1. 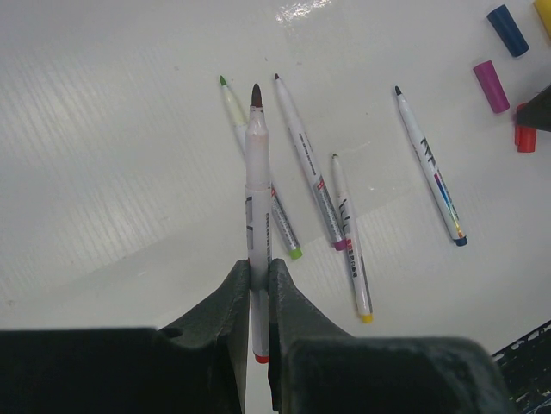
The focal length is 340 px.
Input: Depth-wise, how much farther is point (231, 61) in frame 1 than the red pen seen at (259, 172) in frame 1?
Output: 0.109 m
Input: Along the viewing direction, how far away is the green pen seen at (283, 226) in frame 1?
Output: 0.236 m
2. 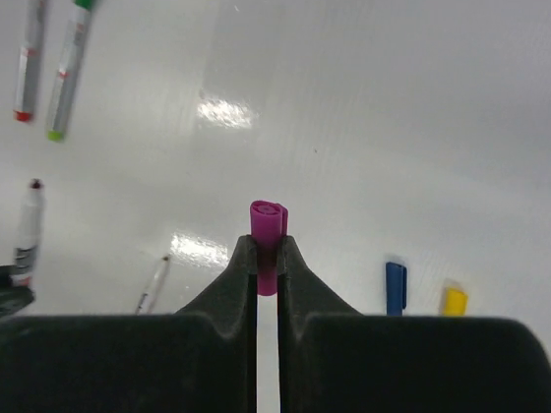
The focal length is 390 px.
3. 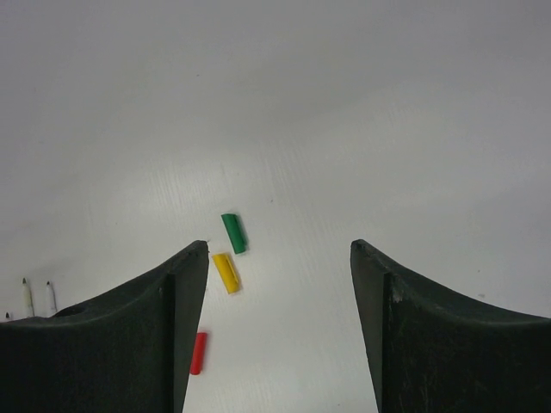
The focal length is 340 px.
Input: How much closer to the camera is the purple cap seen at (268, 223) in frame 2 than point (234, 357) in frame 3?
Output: 0.197 m
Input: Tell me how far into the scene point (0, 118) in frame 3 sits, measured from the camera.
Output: 0.443 m
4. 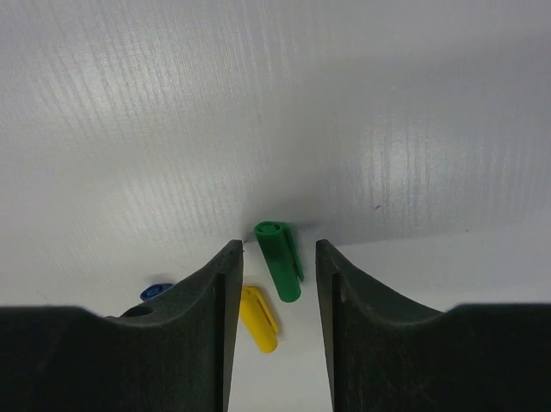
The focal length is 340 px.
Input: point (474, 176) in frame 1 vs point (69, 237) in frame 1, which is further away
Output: point (474, 176) in frame 1
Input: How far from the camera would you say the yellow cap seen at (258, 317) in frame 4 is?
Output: 0.168 m
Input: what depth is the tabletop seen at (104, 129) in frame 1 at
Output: 0.215 m
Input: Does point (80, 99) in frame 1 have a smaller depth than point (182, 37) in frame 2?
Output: yes
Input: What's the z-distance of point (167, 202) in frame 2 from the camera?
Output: 0.292 m
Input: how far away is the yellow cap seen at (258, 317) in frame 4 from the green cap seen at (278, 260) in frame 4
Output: 0.039 m
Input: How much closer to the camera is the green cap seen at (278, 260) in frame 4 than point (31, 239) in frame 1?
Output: 0.065 m
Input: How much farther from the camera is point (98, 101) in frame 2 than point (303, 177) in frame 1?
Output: 0.044 m
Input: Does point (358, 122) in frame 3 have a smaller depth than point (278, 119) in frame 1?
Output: no
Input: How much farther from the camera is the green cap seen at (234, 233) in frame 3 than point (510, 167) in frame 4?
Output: 0.206 m
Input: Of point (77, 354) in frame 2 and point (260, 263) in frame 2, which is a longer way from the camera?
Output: point (260, 263) in frame 2
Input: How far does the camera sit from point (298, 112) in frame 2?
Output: 0.262 m
